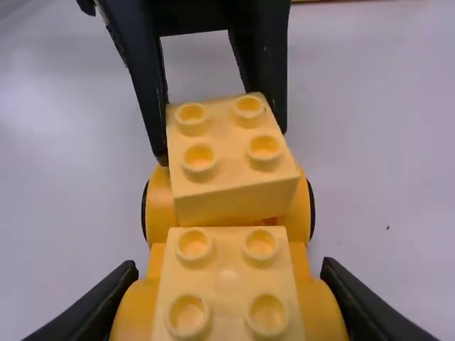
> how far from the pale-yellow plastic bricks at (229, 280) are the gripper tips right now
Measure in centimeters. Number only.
2.9
